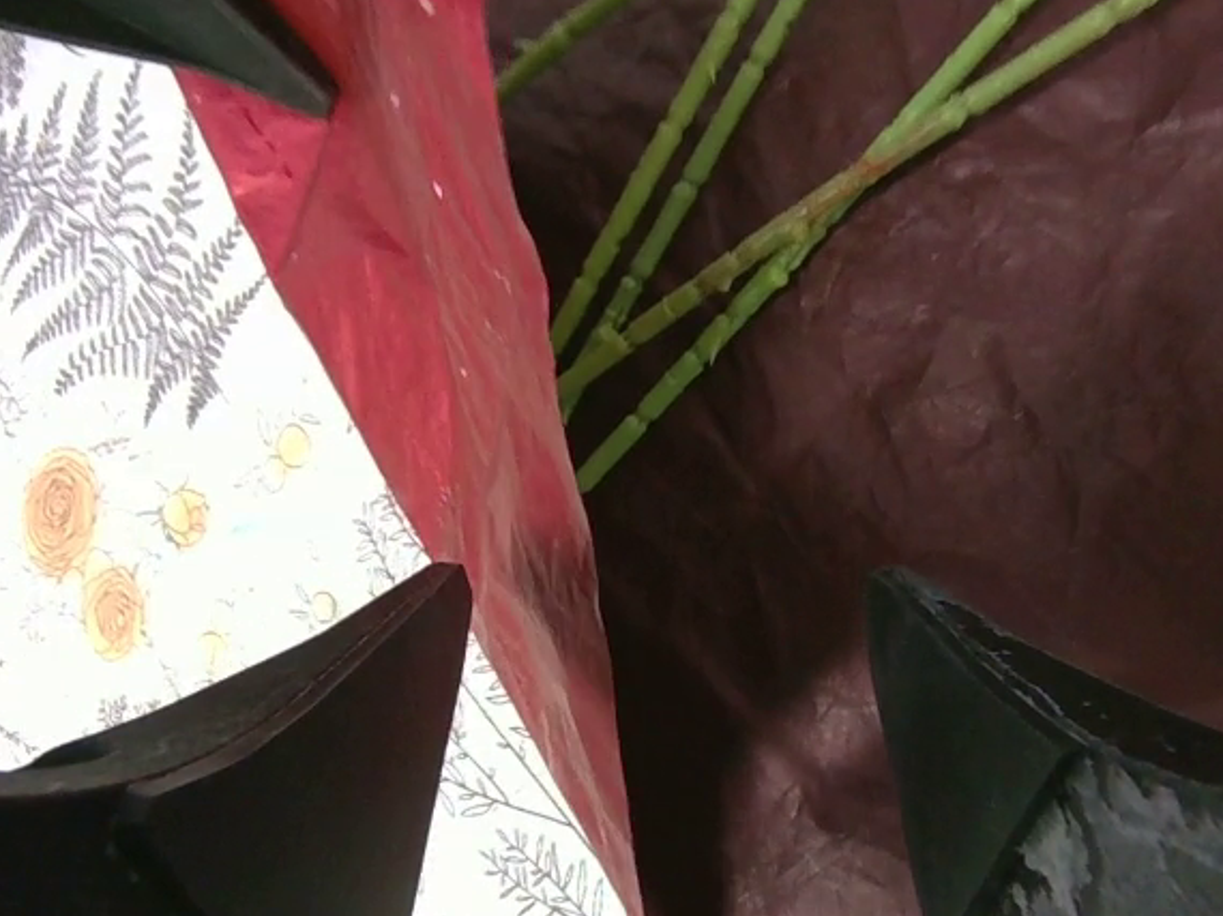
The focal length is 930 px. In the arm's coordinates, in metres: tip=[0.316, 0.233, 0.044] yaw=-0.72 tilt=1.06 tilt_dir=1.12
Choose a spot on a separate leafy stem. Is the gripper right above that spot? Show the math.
Separate leafy stem: pixel (601, 5)
Where the gripper would land: (750, 581)
Gap right in the picture ≈ -0.034 m
Gap up in the picture ≈ 0.133 m
Picture right, in the arm's axes = (cos(yaw), sin(yaw)) = (cos(-0.72), sin(-0.72)) = (0.752, -0.659)
Picture up, in the arm's axes = (-sin(yaw), cos(yaw)) = (0.659, 0.752)
Move = gap right × picture right + gap up × picture up = -0.034 × (0.752, -0.659) + 0.133 × (0.659, 0.752) = (0.062, 0.122) m
New position = tip + move = (0.316, 0.233) + (0.062, 0.122) = (0.378, 0.355) m
Distance to move = √(0.062² + 0.122²) = 0.137 m
Lined up (within 0.02 m)? 0.137 ≥ 0.02, so no
